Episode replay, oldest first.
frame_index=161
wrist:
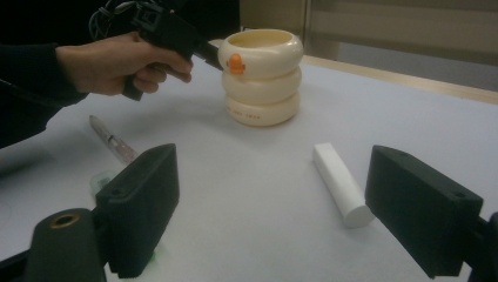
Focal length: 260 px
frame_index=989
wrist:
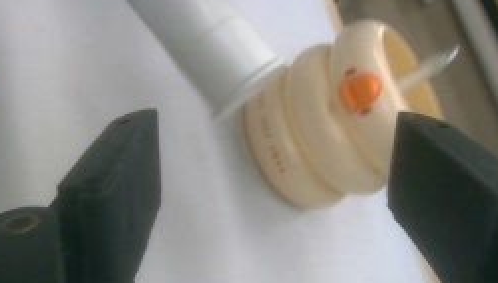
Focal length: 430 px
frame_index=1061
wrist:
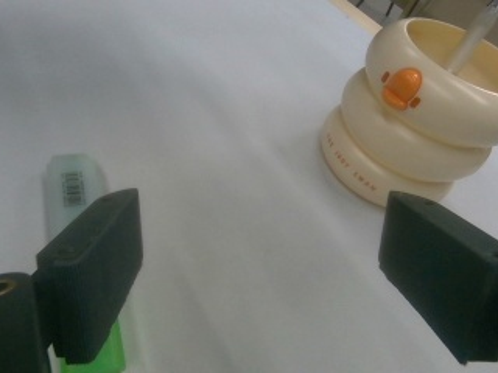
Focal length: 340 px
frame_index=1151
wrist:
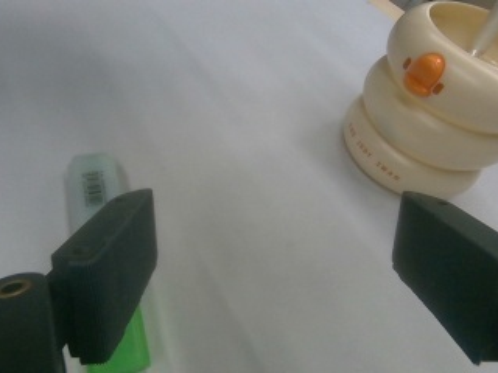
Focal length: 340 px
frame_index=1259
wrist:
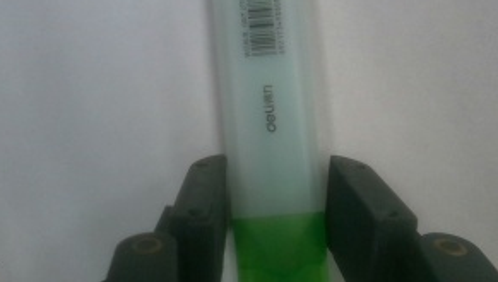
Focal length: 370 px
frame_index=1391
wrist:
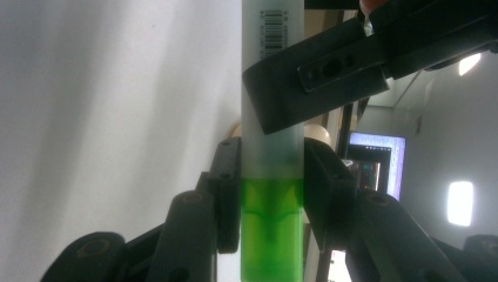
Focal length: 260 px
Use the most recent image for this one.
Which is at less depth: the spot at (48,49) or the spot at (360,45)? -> The spot at (360,45).
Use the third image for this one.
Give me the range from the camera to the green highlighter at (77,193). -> 17.0 cm.
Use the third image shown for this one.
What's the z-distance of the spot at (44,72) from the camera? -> 24.0 cm.
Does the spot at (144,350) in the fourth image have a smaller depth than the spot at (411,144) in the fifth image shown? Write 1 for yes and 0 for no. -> 0
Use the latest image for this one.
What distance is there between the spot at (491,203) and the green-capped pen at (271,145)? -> 345.4 cm.
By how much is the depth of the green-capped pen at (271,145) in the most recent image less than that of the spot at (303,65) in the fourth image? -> 24.0 cm.
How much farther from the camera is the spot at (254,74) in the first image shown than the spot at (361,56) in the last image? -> 21.7 cm.
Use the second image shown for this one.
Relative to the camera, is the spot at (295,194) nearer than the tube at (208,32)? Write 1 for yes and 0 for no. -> 0
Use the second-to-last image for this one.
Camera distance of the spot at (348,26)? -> 11.5 cm.
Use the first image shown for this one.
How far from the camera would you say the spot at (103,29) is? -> 29.5 cm.
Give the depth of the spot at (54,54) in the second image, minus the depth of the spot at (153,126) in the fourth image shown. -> -4.4 cm.
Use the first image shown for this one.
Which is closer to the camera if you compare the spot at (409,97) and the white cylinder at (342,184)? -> The white cylinder at (342,184).
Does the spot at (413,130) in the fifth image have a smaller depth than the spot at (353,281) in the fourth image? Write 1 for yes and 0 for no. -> 1
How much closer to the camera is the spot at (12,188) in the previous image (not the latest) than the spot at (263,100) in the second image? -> 15.8 cm.
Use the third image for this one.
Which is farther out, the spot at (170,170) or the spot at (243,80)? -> The spot at (243,80).
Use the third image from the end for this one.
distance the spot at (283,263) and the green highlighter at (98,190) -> 10.8 cm.
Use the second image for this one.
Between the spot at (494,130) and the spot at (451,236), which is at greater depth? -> The spot at (494,130).
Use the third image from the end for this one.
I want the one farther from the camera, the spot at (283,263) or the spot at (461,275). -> The spot at (283,263).
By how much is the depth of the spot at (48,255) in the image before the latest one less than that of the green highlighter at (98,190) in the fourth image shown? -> 6.7 cm.
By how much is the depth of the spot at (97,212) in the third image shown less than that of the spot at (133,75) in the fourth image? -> 18.2 cm.
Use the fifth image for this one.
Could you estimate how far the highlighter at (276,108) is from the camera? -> 9.6 cm.
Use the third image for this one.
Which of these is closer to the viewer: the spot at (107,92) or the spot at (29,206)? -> The spot at (29,206).
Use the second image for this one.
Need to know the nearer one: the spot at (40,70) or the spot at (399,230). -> The spot at (40,70).
